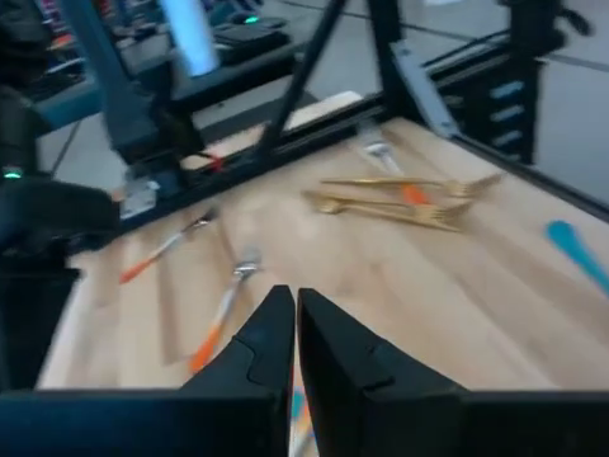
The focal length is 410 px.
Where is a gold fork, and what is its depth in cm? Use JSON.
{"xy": [433, 216], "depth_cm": 42.0}
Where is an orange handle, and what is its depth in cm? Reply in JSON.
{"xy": [136, 271], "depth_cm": 52.2}
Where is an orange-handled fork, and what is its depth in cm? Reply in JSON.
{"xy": [246, 267], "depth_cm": 45.8}
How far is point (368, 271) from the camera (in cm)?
39.3
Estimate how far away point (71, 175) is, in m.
3.295
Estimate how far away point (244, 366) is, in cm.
6.5
